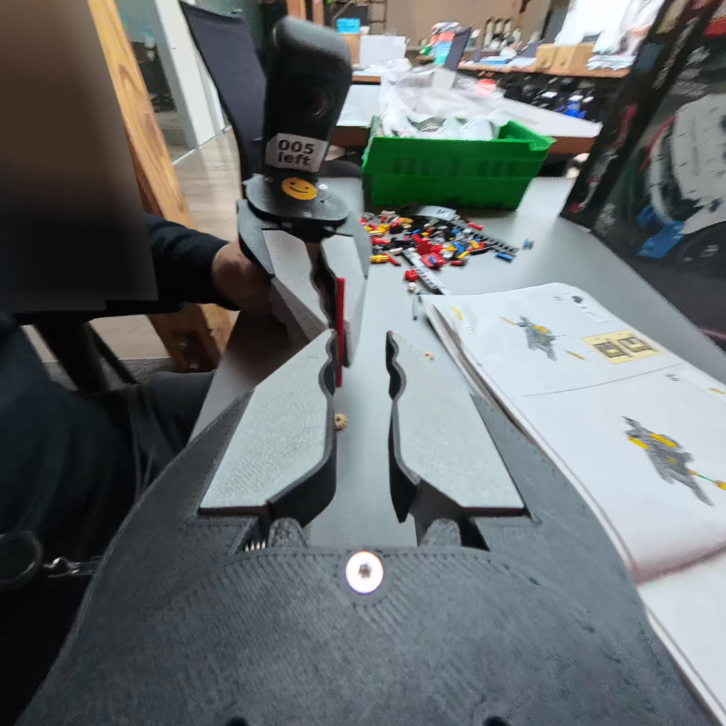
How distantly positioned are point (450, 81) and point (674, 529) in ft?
2.520

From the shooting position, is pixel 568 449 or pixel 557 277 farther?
pixel 557 277

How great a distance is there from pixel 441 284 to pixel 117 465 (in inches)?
14.63

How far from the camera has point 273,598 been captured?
47mm

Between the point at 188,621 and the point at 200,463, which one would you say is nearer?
the point at 188,621

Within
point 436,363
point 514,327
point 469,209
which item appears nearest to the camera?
point 436,363

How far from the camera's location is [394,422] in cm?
8.5

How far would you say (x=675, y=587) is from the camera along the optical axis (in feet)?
0.527

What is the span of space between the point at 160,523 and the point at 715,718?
0.234 metres

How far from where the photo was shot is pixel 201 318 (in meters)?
1.009

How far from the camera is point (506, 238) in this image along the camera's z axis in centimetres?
46.3

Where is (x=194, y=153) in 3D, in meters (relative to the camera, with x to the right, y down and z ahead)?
(-2.052, -2.548, 3.702)

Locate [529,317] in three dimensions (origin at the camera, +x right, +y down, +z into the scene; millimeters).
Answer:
(178, -49, 325)

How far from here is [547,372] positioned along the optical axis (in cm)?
26.6

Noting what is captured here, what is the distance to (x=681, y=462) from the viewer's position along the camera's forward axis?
20.4cm

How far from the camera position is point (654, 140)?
0.380 metres

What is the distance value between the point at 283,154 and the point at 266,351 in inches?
6.15
